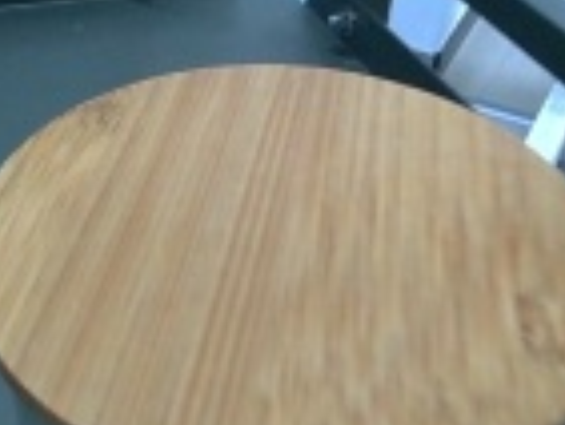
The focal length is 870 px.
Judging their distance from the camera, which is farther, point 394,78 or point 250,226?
point 394,78

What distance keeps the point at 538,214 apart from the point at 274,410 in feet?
0.13

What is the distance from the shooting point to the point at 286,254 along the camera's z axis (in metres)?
0.08

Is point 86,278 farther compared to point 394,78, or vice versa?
point 394,78

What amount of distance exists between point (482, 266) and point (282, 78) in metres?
0.04

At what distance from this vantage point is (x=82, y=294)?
0.08m

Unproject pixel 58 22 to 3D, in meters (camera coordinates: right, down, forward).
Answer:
(-0.075, -0.063, 0.290)

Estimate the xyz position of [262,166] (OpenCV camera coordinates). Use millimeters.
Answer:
(-2, -5, 94)

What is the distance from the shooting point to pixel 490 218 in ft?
0.29

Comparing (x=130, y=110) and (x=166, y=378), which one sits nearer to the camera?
(x=166, y=378)

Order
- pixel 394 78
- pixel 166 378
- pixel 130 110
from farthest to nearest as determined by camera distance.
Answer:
pixel 394 78 → pixel 130 110 → pixel 166 378

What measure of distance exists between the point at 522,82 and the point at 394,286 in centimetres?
196.4

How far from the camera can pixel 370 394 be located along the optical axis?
0.07 metres

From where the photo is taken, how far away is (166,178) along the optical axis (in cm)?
9.1

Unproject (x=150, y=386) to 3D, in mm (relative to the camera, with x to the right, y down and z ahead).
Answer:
(-11, 14, 69)

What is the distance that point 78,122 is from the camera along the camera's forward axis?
99mm

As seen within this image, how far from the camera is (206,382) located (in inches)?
2.74

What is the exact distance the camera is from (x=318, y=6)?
306 mm

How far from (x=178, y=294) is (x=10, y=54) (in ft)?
0.70

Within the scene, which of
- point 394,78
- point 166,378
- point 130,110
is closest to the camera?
point 166,378

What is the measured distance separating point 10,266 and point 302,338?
2.8 cm

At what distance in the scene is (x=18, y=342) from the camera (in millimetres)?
72
